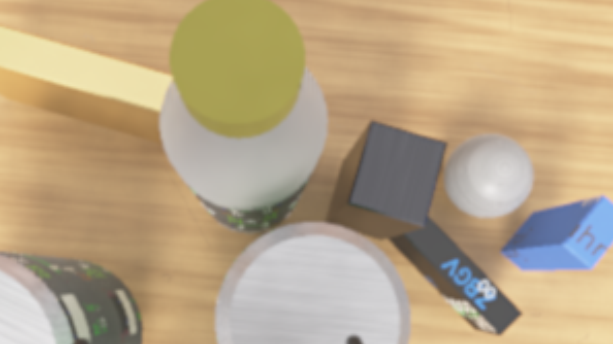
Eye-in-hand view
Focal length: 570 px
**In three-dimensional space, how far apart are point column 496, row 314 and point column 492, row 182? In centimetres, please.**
5.9

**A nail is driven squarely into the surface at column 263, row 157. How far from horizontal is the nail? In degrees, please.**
21

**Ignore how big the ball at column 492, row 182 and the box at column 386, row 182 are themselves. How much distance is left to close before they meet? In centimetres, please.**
1.8

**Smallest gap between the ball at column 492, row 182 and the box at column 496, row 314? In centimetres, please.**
1.7

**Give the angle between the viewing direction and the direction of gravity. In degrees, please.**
12

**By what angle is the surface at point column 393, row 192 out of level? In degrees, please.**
0

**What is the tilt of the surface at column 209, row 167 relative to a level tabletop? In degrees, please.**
69

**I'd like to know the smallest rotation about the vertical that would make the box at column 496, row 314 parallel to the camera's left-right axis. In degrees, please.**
46

